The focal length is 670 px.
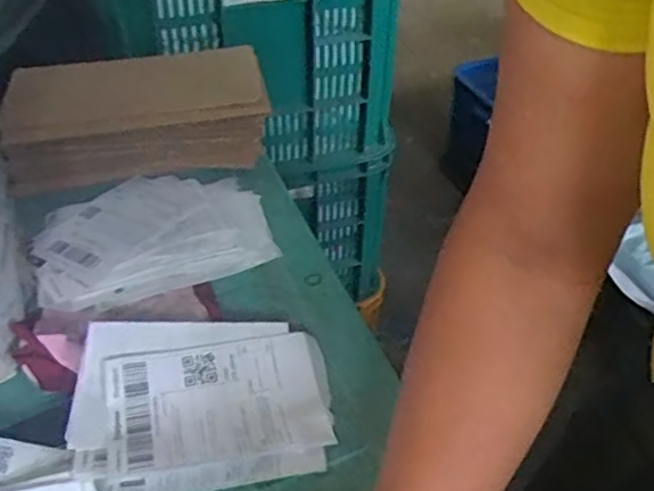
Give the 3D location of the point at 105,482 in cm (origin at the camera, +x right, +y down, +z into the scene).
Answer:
(-14.2, 15.2, 43.0)

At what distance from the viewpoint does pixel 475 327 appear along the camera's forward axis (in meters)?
0.333

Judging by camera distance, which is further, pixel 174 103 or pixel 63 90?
pixel 174 103

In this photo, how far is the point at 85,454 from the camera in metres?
0.445

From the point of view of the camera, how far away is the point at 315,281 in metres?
0.587

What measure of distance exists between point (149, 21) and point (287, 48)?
160 mm

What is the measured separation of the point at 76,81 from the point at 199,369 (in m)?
0.339

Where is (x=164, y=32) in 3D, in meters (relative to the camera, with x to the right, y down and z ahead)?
(-0.183, -0.240, 0.747)

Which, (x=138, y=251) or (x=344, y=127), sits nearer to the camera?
(x=138, y=251)

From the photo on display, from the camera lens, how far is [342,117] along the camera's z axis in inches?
35.01

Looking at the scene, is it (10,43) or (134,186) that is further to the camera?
(10,43)

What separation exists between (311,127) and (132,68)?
0.868ft

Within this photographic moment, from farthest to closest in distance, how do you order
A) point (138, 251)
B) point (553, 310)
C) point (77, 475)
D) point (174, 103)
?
point (174, 103) > point (138, 251) > point (77, 475) > point (553, 310)

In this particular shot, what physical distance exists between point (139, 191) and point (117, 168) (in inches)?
1.54

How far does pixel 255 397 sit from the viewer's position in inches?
19.44

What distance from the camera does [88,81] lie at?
0.689m

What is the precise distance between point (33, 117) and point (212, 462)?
0.371 metres

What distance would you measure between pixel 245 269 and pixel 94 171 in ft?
0.665

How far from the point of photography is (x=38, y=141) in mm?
634

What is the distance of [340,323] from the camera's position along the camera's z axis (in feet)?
1.784

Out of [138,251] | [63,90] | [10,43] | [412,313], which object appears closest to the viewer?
[138,251]

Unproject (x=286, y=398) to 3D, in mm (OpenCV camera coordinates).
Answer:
(-30, 112, 491)

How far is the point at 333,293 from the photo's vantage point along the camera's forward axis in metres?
0.573
